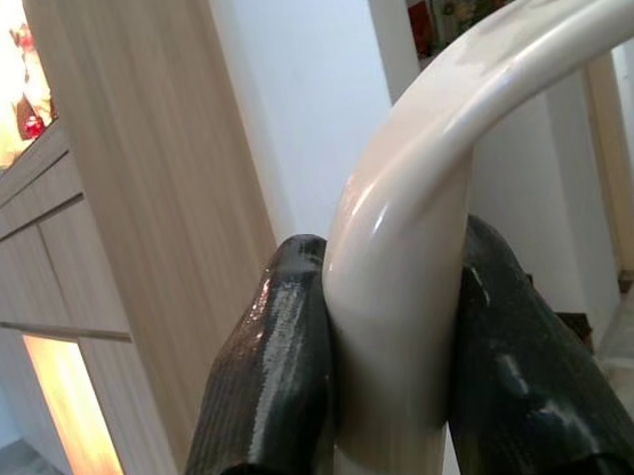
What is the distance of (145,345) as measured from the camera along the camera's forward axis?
94.1cm

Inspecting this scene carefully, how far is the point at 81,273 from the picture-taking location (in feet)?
3.416

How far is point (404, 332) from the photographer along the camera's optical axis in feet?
0.211

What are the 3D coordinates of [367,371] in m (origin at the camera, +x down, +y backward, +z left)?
(0.020, -0.068, -0.007)

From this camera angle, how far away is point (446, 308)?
0.210 feet

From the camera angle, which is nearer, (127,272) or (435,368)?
(435,368)

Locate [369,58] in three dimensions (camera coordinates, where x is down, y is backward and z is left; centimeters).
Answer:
(-34.9, -90.6, -10.2)

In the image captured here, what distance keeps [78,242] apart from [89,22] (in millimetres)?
454

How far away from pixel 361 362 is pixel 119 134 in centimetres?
100.4

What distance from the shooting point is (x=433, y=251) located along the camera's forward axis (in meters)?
0.060

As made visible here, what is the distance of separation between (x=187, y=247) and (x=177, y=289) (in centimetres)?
9.7

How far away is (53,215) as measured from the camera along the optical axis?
1.078 meters

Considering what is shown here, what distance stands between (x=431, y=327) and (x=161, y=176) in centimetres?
101.9

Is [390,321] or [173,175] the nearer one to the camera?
[390,321]

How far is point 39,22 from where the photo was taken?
879mm

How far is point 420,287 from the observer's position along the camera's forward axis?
6.2 centimetres

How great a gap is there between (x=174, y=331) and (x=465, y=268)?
99.7 cm

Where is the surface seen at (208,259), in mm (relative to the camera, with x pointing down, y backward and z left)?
(51, -1061, 250)

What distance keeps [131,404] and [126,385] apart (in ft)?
0.159

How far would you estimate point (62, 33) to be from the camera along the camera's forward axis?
90.6 centimetres

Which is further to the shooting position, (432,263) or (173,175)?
(173,175)
